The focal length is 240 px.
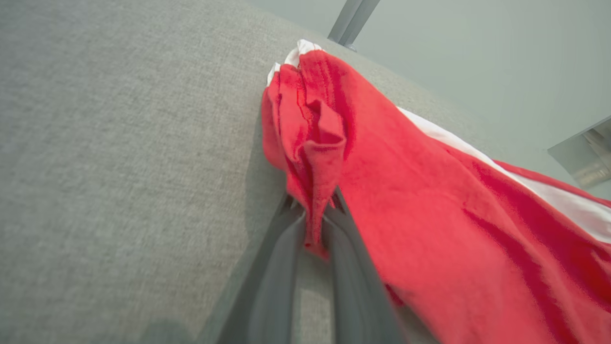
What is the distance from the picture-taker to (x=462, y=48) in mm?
589

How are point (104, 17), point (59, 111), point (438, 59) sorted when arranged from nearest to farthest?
point (59, 111) < point (104, 17) < point (438, 59)

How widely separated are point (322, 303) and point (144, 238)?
8.2 cm

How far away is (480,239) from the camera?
0.158 metres

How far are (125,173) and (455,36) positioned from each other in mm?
731

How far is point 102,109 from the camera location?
112 mm

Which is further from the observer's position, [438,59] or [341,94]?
[438,59]

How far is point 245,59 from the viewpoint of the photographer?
17.5cm

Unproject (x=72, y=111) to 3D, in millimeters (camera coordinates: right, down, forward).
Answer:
(-109, -28, 106)

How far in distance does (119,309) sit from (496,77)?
0.902m

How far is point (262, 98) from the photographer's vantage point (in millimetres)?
157

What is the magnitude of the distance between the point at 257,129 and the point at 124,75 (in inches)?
3.07

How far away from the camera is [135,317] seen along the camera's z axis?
3.27 inches

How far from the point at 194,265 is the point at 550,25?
2.888 feet

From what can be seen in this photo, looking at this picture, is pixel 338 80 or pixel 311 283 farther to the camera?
pixel 338 80

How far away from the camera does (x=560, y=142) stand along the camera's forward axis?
0.875m

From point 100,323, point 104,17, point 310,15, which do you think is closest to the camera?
point 100,323

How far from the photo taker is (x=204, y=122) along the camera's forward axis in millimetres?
132

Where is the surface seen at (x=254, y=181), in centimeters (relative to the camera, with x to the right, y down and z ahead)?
(-2.7, 0.5, 12.7)

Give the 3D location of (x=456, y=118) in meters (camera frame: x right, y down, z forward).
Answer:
(0.193, -0.069, 0.295)

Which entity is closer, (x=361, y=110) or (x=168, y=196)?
(x=168, y=196)

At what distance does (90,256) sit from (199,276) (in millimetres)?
40

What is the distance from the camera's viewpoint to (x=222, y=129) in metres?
0.135
